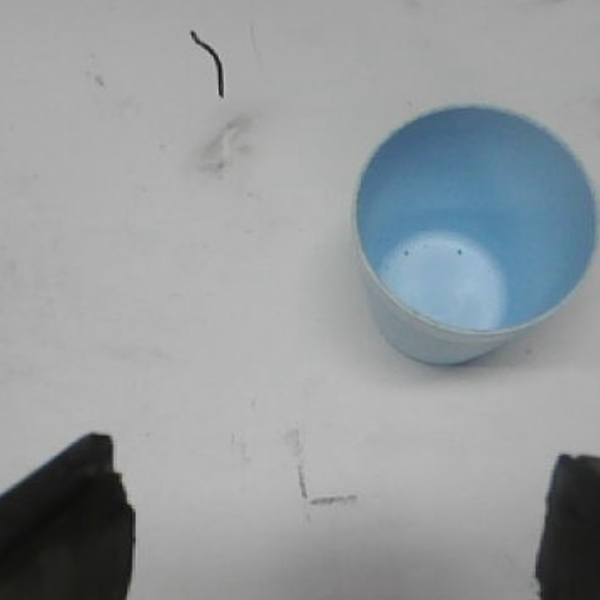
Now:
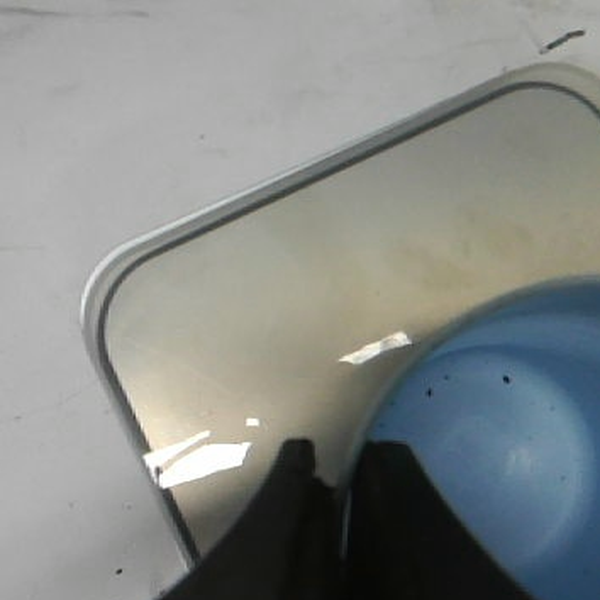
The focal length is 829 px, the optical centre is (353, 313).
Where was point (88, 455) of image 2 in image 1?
out of view
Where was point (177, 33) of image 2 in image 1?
out of view
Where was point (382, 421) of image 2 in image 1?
out of view
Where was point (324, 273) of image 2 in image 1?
out of view
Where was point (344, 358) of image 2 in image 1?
out of view
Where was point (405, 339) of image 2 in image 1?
out of view
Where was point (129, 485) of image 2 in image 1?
out of view
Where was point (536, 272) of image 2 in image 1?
out of view
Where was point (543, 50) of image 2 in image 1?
out of view
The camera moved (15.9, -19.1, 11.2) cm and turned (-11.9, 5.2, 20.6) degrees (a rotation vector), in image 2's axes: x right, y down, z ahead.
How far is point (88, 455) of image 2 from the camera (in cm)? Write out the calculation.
Same point in image 1: out of view, so can't triangulate
Estimated depth ≈ 22.6 cm
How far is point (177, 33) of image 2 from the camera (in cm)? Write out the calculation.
Same point in image 1: out of view, so can't triangulate
Estimated depth ≈ 24.1 cm
